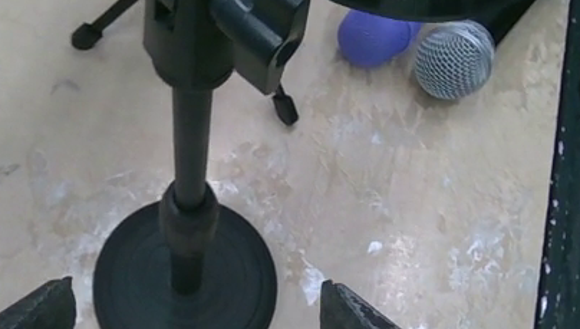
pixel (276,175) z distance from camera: 40.8 centimetres.
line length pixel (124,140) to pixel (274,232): 11.6 centimetres.
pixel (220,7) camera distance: 12.2 centimetres.
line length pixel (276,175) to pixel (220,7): 28.9 centimetres.
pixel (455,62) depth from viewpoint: 41.7 centimetres.
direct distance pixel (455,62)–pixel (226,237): 18.8 centimetres.
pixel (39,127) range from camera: 39.3 centimetres.
